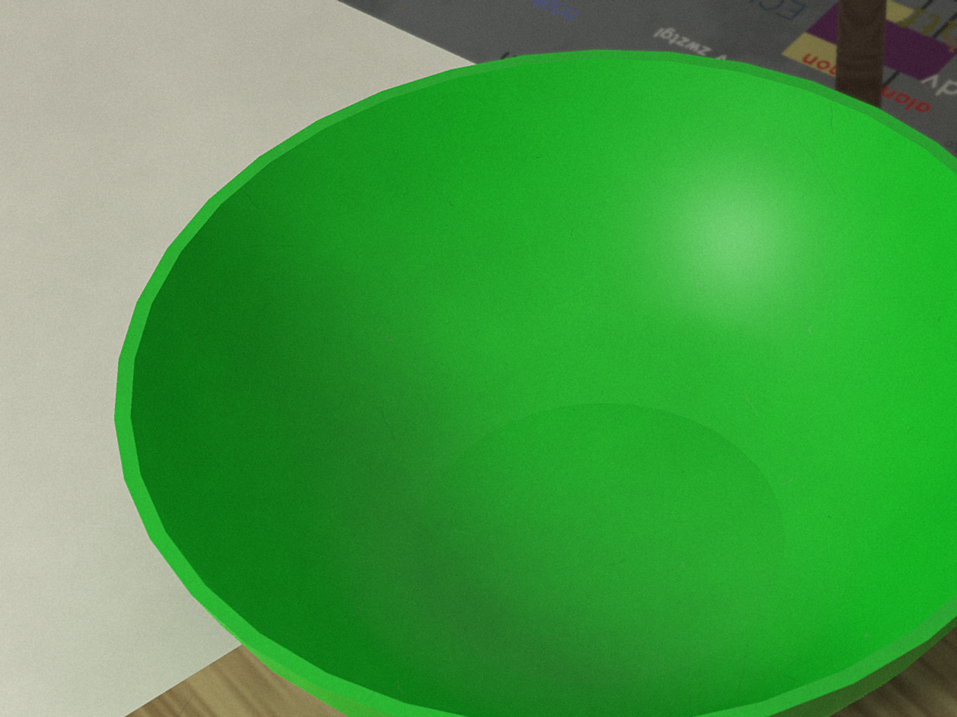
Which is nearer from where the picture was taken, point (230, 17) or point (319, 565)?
point (319, 565)

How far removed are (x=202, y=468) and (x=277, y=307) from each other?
0.146ft

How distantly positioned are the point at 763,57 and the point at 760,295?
1.18m

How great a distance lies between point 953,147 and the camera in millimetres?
1627

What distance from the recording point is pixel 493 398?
0.54m

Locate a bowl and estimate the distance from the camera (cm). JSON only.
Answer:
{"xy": [565, 395], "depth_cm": 54.2}

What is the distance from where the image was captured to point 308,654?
0.47 metres

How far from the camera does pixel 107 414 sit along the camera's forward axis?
21.81 inches

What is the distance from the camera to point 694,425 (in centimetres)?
53.4

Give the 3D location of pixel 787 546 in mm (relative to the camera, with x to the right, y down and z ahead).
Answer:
(60, 36, 510)

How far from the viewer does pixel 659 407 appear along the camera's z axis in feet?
1.76

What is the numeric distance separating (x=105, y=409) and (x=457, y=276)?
80mm

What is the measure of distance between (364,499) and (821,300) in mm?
100

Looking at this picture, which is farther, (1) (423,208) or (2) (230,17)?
(2) (230,17)

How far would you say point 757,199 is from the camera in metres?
0.54

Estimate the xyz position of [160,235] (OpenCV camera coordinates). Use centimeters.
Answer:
(-7.1, -2.8, 59.2)

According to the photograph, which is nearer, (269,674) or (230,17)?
(269,674)

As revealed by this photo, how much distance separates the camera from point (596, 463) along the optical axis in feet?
1.73
